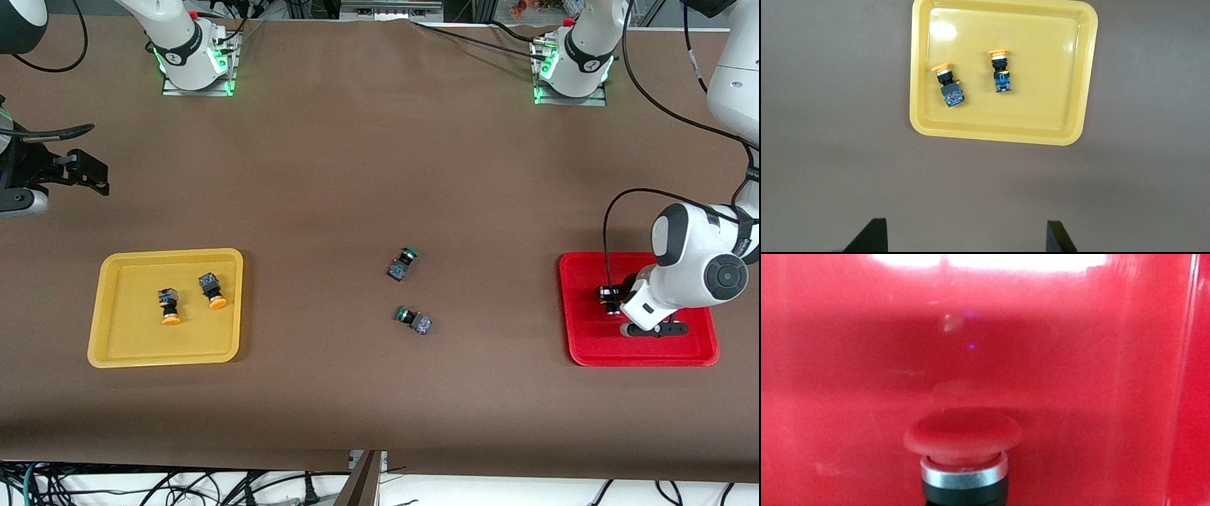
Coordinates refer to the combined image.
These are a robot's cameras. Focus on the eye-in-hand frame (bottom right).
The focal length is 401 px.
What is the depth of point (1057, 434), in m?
0.164
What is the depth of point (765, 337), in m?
0.149
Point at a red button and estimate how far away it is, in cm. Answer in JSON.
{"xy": [962, 435], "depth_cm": 13.2}
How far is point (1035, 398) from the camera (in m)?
0.160
